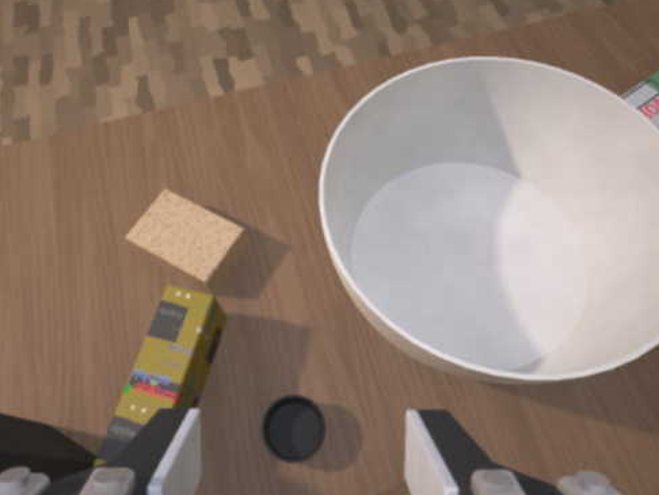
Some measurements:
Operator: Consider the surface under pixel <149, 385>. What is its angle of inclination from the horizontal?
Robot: about 0°
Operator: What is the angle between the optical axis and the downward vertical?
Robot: about 27°
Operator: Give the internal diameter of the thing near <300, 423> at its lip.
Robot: about 2.8 cm
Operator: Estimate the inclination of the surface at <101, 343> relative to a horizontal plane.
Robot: about 0°
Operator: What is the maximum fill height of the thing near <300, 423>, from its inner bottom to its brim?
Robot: about 1.0 cm
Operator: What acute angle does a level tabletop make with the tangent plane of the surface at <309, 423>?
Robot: about 1°
